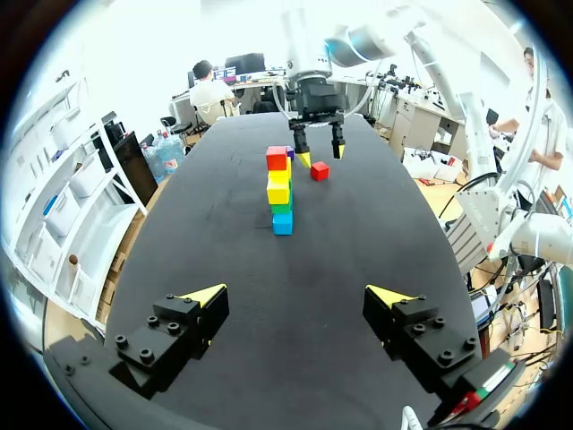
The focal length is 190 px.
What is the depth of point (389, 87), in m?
1.71
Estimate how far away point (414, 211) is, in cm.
36.3
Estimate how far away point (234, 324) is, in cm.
22.5
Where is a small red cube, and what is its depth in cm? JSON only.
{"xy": [319, 169], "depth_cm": 40.8}
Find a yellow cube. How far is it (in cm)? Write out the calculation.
Location: (277, 185)
Opposite edges: (278, 178), (278, 203)
Size in pixels = 203 - 178 = 25 px
Physical size ≈ 3.8 cm
Distance = focal length · physical size / size in pixels = 190 · 3.8 / 25 = 28.9 cm
